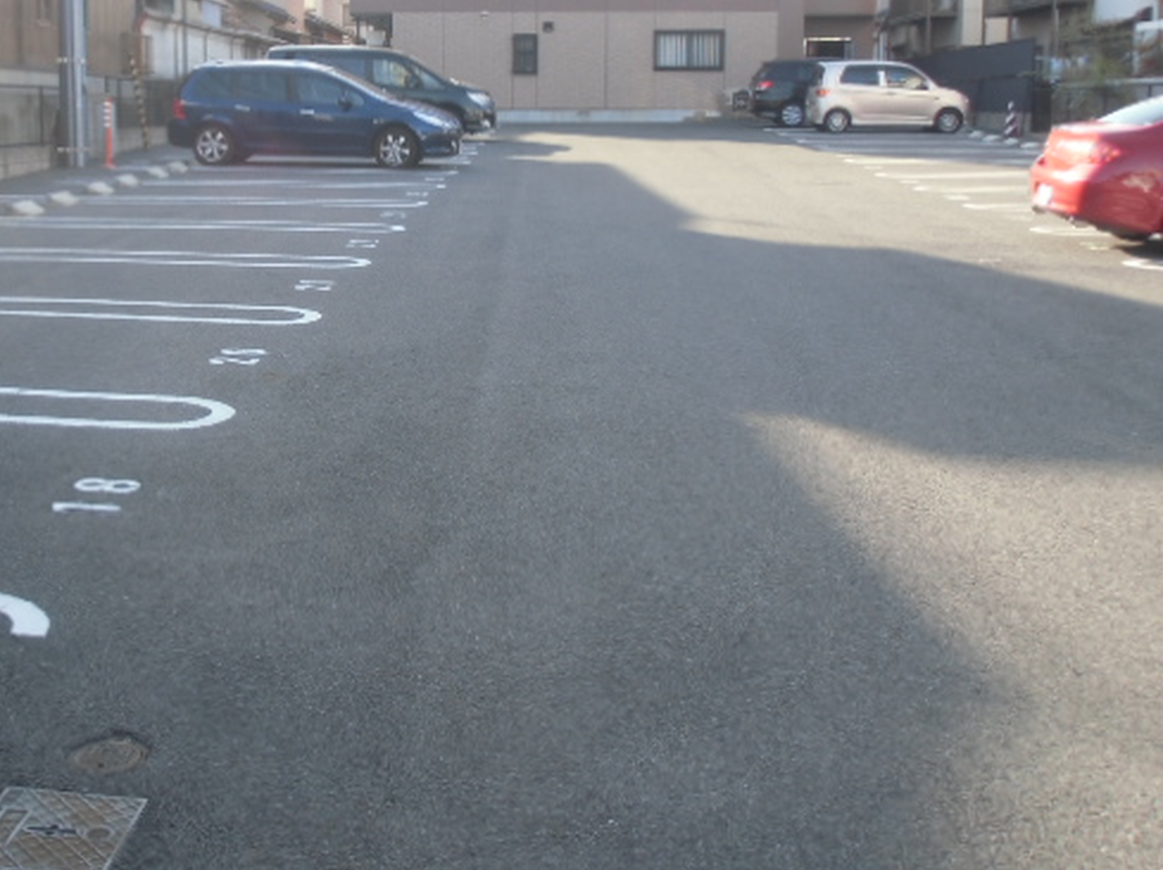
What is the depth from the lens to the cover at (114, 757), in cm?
347.3
